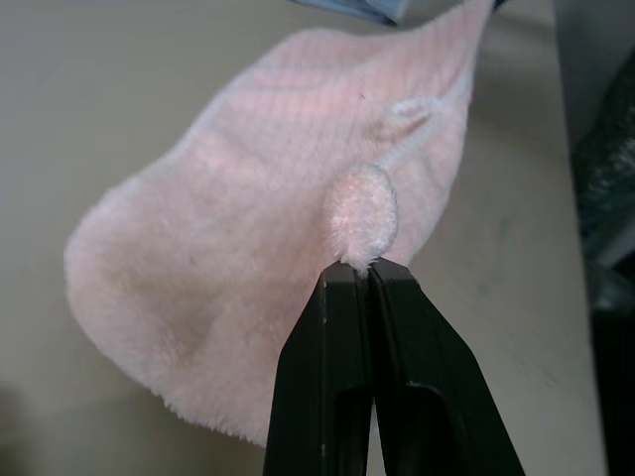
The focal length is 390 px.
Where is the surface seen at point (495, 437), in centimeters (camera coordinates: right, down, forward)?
(2.6, 2.9, 5.6)

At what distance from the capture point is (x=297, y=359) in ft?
0.21

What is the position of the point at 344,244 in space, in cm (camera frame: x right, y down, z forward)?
(0.6, 0.1, 9.3)

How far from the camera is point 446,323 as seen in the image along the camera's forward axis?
70mm

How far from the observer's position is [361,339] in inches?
2.64

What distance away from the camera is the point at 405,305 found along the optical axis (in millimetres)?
72

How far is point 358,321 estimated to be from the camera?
0.07m

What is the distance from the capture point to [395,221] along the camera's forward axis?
10.0cm

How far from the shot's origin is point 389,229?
0.318 feet

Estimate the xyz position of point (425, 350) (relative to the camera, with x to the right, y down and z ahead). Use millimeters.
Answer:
(18, 18, 65)

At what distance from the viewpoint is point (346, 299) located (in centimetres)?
7.5

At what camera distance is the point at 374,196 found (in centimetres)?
10.0
